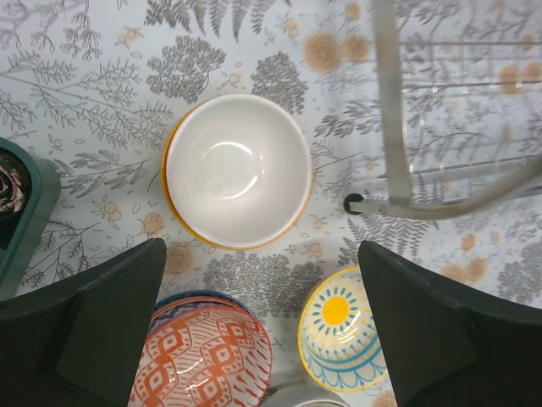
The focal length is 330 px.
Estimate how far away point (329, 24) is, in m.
0.337
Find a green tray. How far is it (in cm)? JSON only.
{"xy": [15, 256], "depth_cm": 20.6}
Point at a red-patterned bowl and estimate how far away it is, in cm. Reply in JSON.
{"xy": [207, 358], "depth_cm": 28.4}
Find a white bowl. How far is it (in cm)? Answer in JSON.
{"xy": [240, 177], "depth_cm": 30.2}
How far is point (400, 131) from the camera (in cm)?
29.3
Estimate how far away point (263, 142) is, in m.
0.290
